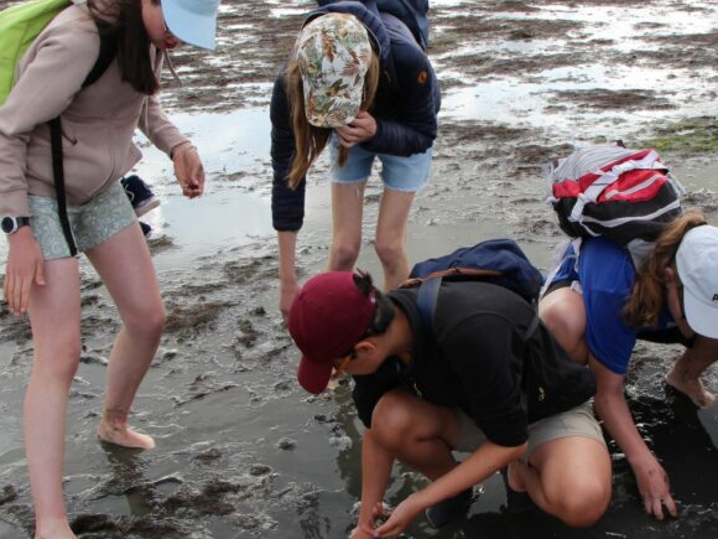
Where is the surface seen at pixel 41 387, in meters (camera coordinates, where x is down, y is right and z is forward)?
(0.38, -1.02, 3.20)

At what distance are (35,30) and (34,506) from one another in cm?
160

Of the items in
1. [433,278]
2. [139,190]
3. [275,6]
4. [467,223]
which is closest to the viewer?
[433,278]

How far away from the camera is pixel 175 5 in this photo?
2.91 m

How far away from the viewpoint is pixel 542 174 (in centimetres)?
636

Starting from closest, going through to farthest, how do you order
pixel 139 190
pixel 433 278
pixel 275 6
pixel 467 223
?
1. pixel 433 278
2. pixel 139 190
3. pixel 467 223
4. pixel 275 6

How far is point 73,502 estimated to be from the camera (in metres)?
3.57

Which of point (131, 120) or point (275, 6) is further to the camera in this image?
point (275, 6)

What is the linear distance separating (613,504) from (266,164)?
4334 mm

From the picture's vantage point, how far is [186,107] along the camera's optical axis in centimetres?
871

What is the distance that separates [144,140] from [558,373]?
19.4 feet

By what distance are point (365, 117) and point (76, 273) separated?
3.67ft

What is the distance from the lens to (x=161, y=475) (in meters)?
3.69

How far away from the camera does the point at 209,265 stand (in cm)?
550

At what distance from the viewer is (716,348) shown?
3585mm

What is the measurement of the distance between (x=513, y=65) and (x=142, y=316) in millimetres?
6477

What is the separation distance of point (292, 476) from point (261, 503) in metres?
0.19

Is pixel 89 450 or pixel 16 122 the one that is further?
pixel 89 450

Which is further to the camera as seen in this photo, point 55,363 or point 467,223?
point 467,223

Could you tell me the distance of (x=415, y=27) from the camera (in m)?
3.89

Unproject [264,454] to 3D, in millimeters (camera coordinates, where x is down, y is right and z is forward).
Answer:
(708, -361, 3762)

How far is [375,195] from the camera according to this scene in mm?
6396

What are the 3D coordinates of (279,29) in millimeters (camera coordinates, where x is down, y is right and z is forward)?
(-2870, -947, 11709)
